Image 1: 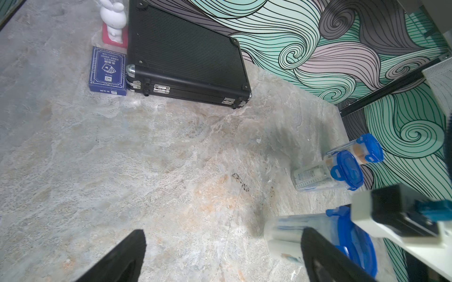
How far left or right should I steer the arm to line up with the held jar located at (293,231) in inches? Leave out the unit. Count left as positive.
-4.8

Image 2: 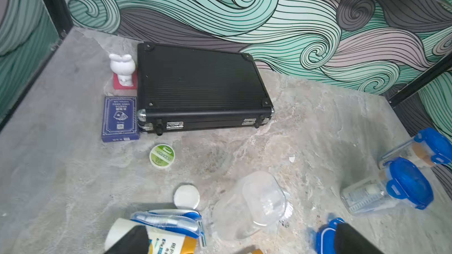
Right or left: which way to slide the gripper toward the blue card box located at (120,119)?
left

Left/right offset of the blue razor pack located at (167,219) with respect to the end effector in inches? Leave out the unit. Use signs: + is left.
4.3

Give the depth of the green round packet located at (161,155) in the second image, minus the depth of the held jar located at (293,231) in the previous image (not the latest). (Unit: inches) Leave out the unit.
3.7

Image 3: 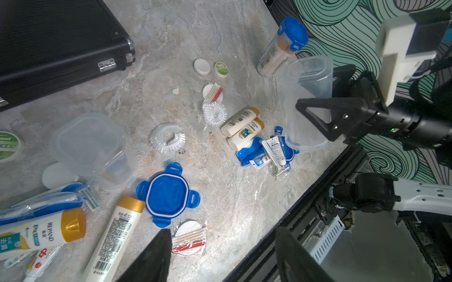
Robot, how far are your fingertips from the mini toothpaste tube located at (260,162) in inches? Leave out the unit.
13.9

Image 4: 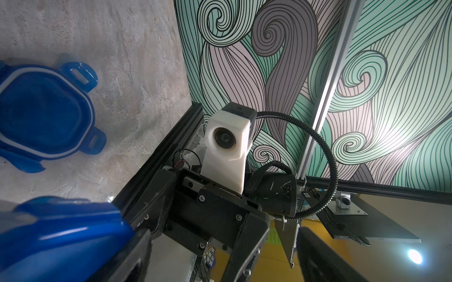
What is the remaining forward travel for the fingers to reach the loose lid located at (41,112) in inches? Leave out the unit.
3.3

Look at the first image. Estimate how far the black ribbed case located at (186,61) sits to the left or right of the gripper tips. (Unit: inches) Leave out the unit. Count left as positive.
3.2

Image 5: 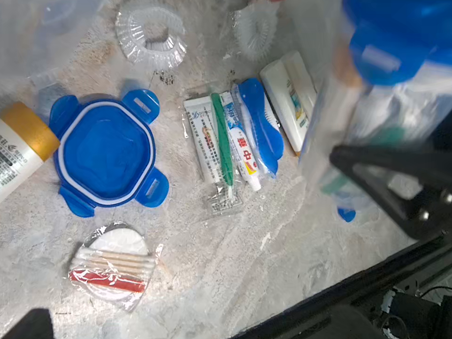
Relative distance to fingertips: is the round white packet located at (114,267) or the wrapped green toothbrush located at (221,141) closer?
round white packet

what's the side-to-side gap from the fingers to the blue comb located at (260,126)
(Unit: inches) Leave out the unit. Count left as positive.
-3.2

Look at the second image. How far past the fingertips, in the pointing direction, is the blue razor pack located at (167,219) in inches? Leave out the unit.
5.1

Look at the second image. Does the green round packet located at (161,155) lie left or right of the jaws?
left

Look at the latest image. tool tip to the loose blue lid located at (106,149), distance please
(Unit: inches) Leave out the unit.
7.7

